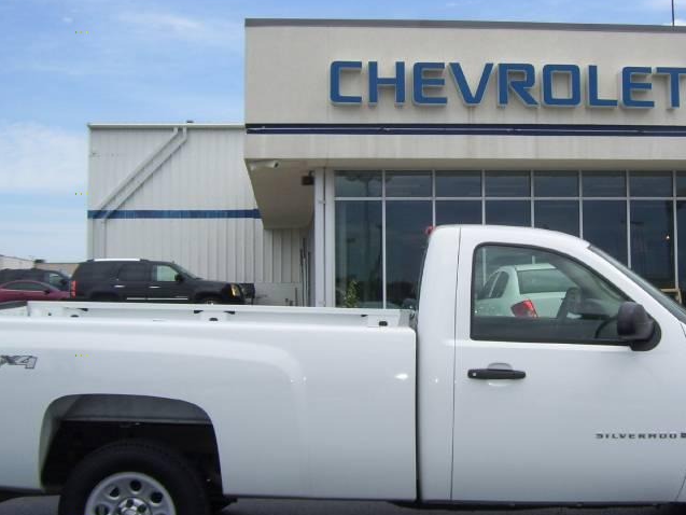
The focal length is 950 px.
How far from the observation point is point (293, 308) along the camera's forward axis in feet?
20.3

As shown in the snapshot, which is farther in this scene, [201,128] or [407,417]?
[201,128]

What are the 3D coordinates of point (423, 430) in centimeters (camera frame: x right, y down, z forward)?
(42, 89, 493)

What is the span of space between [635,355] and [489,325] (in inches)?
30.7

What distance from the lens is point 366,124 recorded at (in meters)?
18.0

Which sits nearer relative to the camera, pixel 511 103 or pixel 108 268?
pixel 511 103

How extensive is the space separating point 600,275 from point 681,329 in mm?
508

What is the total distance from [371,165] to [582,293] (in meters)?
13.6

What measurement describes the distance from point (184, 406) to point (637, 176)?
16.0 metres

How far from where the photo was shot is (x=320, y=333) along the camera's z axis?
4.98 m

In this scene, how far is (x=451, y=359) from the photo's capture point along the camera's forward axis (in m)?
4.95

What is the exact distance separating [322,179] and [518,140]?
3918mm

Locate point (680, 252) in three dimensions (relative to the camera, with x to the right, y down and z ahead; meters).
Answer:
(7.03, -0.10, 19.36)

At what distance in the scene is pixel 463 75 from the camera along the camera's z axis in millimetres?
17973

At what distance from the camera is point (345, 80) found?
59.1ft

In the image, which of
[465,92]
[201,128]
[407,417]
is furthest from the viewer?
[201,128]

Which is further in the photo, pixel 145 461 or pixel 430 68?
pixel 430 68

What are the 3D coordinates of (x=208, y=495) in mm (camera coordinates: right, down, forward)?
(-741, 1314, 5371)

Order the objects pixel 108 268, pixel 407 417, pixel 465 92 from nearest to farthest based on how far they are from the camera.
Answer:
pixel 407 417
pixel 465 92
pixel 108 268

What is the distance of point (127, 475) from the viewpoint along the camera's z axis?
16.9ft

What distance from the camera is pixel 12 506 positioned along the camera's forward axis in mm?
7223

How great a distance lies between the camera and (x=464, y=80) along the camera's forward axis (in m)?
17.9

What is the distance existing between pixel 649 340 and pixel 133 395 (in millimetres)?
2729
